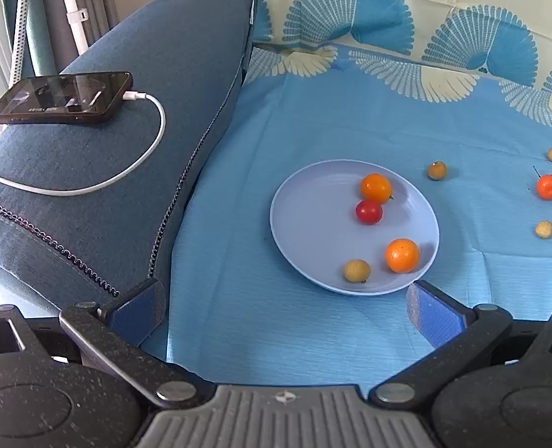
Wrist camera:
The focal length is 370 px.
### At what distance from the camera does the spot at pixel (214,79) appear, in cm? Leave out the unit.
48.9

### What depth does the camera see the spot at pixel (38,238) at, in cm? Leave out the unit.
23.8

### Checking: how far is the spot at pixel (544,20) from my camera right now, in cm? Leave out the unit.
52.3

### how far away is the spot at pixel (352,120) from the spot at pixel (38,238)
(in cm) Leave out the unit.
46.7

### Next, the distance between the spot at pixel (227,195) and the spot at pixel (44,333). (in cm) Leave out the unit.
36.1

